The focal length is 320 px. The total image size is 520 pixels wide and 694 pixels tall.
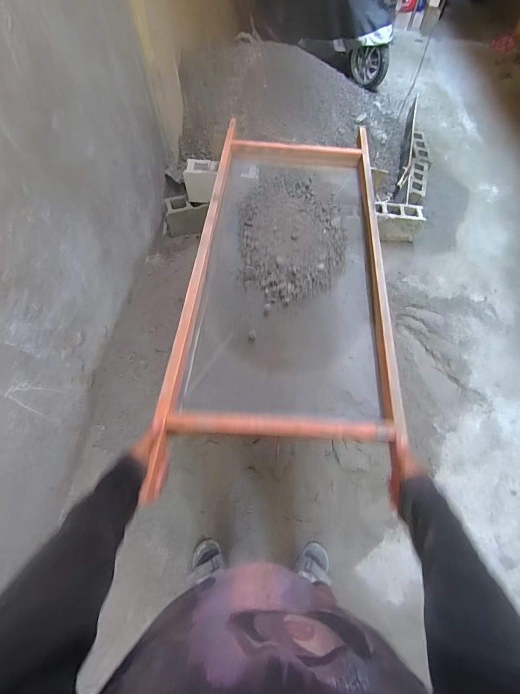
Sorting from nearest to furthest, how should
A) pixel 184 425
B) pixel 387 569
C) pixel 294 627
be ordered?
pixel 294 627, pixel 184 425, pixel 387 569

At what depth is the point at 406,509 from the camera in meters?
0.500

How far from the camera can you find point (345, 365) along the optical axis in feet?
3.756

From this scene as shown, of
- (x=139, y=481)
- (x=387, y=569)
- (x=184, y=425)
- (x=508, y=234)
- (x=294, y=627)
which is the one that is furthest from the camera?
(x=508, y=234)

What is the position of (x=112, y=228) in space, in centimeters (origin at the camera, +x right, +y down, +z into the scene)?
(-61.7, -50.5, 137.9)

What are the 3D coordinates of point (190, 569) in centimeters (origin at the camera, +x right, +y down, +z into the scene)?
(-23.5, 76.7, 116.2)

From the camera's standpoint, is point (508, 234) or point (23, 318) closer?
point (23, 318)

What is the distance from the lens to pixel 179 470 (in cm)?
119.0

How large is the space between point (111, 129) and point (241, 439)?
4.293 feet

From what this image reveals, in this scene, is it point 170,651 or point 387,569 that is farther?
point 387,569

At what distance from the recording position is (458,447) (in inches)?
54.01

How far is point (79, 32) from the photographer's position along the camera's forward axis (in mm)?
1063

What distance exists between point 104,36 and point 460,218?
2101 mm

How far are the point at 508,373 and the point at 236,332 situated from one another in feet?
5.169

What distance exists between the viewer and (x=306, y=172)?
3.285 feet

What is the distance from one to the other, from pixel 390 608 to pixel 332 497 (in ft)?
1.348

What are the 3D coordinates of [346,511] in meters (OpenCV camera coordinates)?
(0.319, 0.591, 1.172)

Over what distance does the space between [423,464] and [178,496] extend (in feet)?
3.210

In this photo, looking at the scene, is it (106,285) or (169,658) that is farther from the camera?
(106,285)

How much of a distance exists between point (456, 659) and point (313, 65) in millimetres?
2617

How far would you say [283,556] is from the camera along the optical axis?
45.75 inches

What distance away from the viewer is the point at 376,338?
70.5 centimetres

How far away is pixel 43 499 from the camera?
3.812 feet
